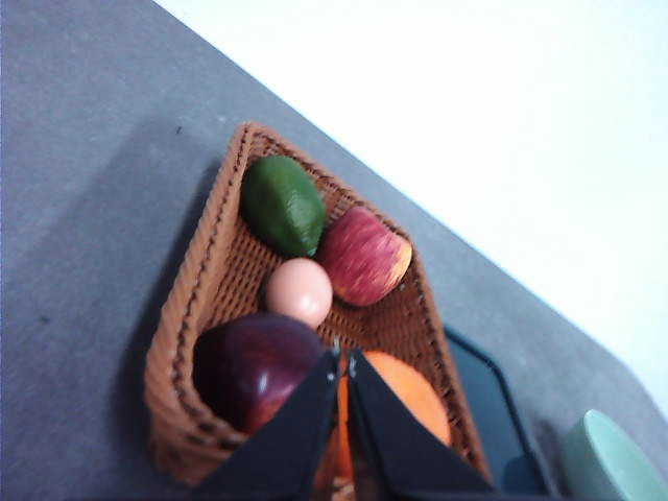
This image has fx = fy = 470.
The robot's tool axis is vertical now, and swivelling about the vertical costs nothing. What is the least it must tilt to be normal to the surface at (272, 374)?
About 27 degrees.
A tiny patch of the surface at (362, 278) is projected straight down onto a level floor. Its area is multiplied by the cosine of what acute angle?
About 78 degrees.
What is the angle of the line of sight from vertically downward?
About 65 degrees.
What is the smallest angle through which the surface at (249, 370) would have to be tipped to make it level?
About 42 degrees.
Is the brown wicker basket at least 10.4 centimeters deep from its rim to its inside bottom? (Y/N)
N.
